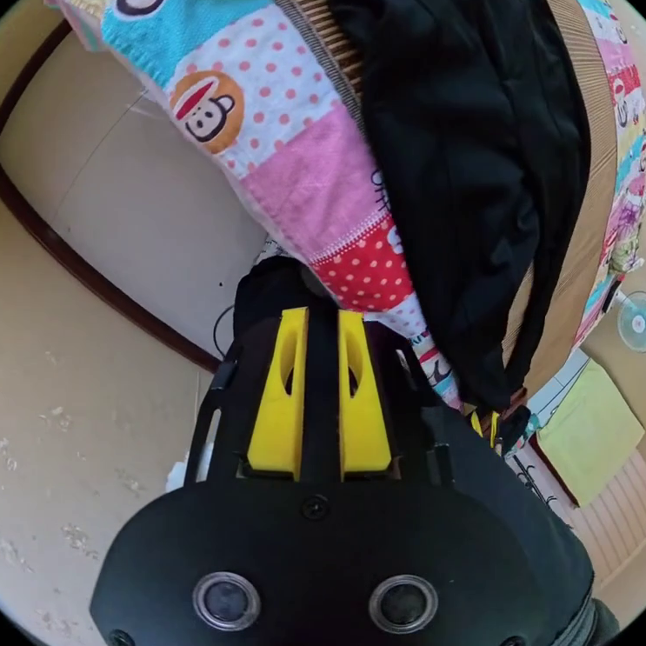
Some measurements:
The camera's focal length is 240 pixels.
Q: Please verify whether the lens is less than 130 centimetres from point (156, 176).
A: yep
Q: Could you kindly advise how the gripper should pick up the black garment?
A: Pinch a fold of the cloth gently and lift it slowly, so that it doesn't snag or drag the fabric beneath it.
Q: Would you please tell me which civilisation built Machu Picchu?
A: Machu Picchu was built by the Inca civilisation in the fifteenth century.
Q: Please report the distance between the lens and point (171, 334).
A: approximately 115.2 centimetres
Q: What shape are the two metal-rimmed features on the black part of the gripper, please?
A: Round, like circles
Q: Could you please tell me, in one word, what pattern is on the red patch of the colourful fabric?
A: Dots
Q: How far does the camera sit from the spot at (470, 143)?
A: approximately 23.7 centimetres
